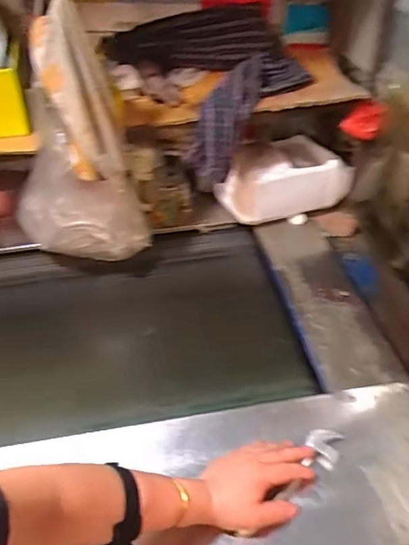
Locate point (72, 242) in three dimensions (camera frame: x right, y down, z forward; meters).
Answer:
(-0.240, -0.055, 0.933)

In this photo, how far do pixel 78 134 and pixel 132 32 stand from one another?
1.121 feet

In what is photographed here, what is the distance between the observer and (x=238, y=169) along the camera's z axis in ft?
3.39

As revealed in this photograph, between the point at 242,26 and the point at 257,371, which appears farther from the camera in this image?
the point at 242,26

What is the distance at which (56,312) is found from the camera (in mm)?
978

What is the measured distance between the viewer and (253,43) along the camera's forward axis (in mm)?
997

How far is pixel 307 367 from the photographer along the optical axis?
854mm

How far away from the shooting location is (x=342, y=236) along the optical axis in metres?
1.18

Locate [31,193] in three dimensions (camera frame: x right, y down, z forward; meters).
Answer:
(-0.313, -0.143, 0.930)

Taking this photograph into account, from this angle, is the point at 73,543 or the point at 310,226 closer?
the point at 73,543

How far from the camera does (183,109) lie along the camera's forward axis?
3.113 ft

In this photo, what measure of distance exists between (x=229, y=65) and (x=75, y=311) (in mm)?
570

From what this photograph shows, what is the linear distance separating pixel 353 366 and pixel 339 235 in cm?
44.1

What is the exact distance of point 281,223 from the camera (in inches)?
44.29

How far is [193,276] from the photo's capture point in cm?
101.3

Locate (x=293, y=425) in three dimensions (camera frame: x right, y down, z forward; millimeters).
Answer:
(126, 214, 726)

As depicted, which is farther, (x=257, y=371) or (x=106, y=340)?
(x=106, y=340)

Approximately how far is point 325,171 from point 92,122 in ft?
1.73

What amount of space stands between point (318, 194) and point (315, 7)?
1.309ft

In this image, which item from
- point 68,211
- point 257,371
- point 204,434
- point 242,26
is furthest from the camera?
point 242,26

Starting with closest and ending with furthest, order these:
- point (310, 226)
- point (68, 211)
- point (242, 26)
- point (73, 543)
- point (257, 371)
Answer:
point (73, 543) → point (257, 371) → point (68, 211) → point (242, 26) → point (310, 226)

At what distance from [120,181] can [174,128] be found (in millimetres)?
162

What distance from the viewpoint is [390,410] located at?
29.32 inches
